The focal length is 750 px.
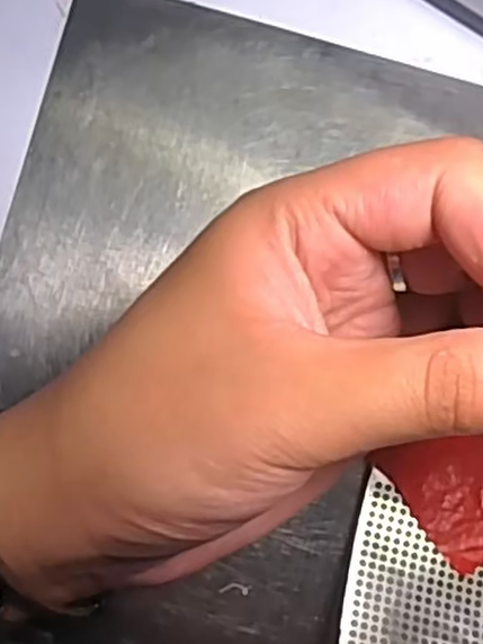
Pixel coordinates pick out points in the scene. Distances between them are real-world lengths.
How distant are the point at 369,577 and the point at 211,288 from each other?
0.134 metres

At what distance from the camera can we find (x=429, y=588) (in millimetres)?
251

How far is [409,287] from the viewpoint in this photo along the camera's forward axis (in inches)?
7.70

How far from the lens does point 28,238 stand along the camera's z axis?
280mm

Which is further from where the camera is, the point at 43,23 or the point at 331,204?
the point at 43,23

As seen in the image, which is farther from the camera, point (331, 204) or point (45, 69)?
point (45, 69)

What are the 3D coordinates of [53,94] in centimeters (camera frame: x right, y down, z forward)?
(-7.0, -8.4, 29.0)

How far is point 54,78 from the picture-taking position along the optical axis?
11.43 inches

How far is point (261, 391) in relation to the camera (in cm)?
15.4

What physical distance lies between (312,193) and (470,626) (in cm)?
16.4

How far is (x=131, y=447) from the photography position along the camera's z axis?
0.159 meters

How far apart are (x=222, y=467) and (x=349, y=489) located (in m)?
0.124

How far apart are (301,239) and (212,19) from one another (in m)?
0.158

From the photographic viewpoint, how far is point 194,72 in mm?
292

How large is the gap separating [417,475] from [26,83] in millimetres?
203

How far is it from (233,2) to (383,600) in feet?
0.743

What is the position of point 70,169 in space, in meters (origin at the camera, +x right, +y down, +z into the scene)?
(-0.063, -0.055, 0.285)

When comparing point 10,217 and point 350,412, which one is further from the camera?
point 10,217

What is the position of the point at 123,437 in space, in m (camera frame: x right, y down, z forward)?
(-0.025, 0.025, 0.159)

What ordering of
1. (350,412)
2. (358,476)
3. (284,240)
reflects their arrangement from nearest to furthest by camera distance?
(350,412), (284,240), (358,476)

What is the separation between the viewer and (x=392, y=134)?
0.953ft

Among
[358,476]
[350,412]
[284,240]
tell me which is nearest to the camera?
[350,412]

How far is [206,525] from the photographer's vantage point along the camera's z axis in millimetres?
165
